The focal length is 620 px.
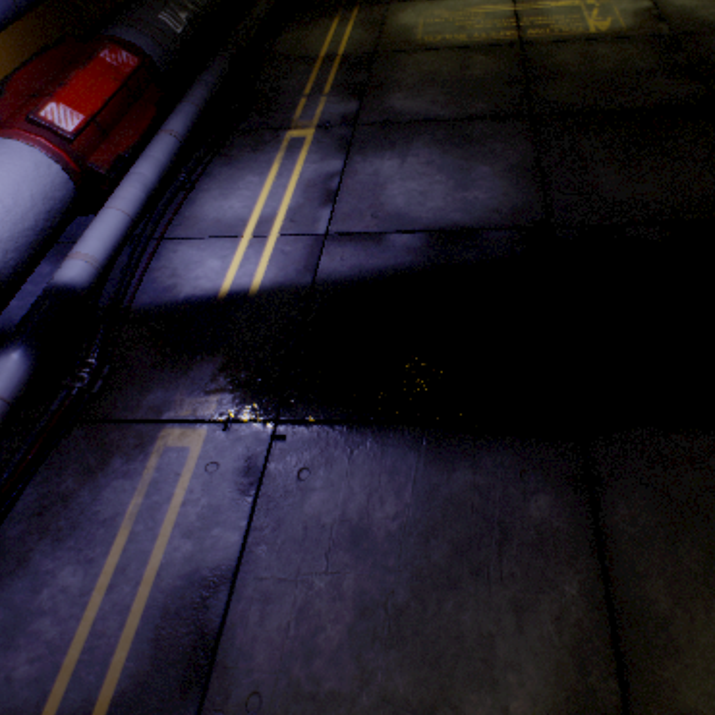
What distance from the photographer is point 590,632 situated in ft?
7.87

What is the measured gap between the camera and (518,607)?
2.50m

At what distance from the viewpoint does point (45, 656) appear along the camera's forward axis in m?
2.73

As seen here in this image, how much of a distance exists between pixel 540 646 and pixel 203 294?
2.70 m

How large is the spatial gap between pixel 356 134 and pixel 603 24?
10.3 ft

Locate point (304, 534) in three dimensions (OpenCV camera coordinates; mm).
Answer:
(-210, 733, 2848)

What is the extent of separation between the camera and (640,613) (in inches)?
94.6

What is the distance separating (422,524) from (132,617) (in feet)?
3.98

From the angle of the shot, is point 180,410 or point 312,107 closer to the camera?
point 180,410

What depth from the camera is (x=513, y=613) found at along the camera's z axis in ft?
8.17

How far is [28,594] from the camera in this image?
2.91m

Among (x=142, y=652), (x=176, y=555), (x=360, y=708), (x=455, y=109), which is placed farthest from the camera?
(x=455, y=109)

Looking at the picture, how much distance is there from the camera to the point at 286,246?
417cm

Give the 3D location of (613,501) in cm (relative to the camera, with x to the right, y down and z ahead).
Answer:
(111, 60, 268)

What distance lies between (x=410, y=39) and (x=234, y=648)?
19.1 ft

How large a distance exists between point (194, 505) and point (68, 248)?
8.01ft

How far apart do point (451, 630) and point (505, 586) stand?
27 cm

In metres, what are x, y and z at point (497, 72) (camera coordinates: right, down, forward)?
(1.33, -2.70, 5.41)

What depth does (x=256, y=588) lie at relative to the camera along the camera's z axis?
8.99 ft

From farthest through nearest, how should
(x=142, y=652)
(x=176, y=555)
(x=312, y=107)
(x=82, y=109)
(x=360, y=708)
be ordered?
(x=312, y=107)
(x=82, y=109)
(x=176, y=555)
(x=142, y=652)
(x=360, y=708)

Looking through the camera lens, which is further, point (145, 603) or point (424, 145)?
point (424, 145)

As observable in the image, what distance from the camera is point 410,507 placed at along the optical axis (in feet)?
9.31
